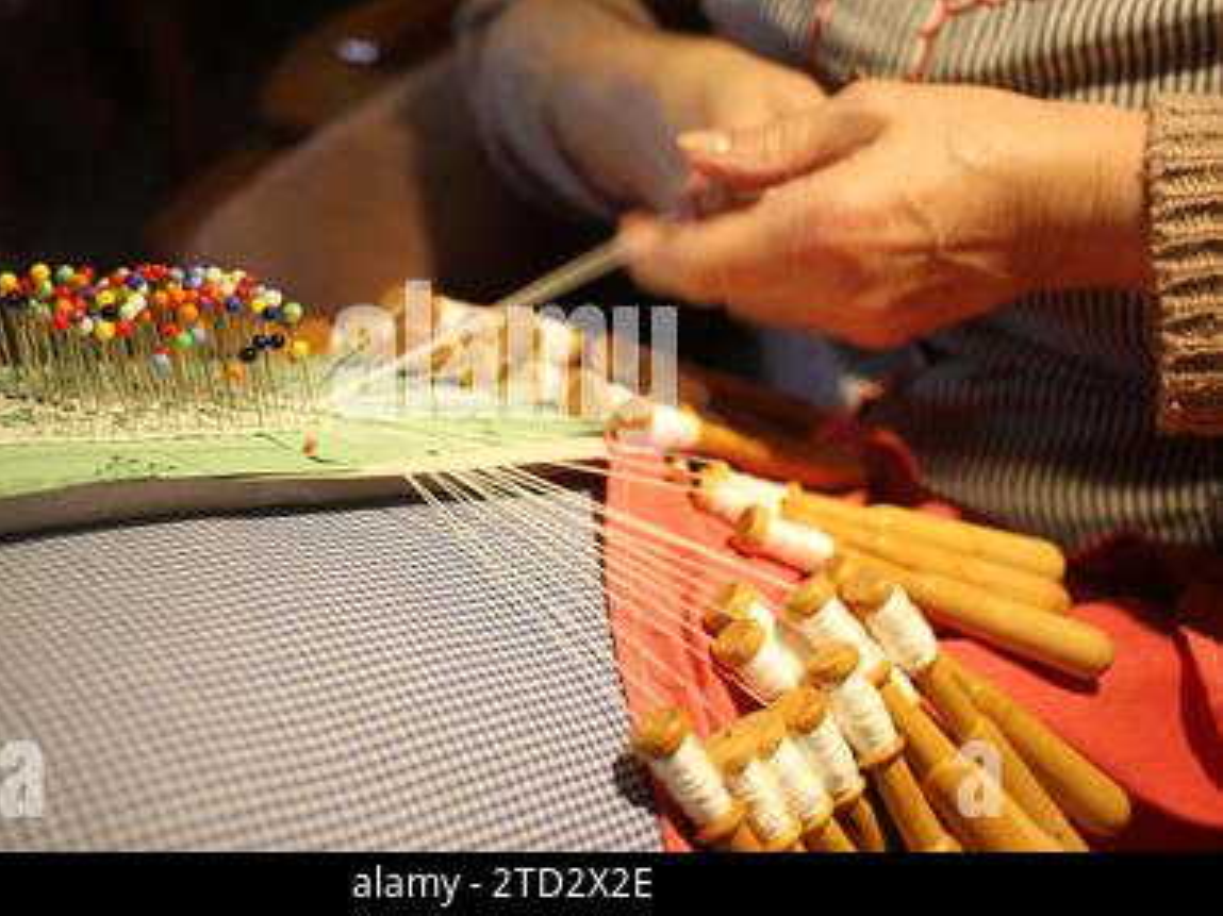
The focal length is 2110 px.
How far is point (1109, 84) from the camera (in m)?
0.587
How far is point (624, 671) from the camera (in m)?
0.507
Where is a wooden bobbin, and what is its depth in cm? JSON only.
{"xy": [994, 617], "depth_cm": 53.2}
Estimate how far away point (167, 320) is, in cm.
55.2
